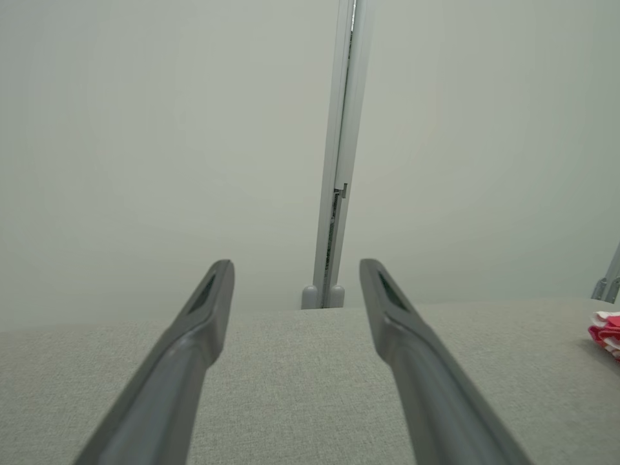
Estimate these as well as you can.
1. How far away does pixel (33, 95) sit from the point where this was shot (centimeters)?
Approximately 55.4 cm.
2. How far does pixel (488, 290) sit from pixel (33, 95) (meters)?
That's roughly 1.188 m.
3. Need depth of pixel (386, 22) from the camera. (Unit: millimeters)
Pixel (386, 22) sits about 667 mm away.
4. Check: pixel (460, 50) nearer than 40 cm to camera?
No
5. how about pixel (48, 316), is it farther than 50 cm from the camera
Yes
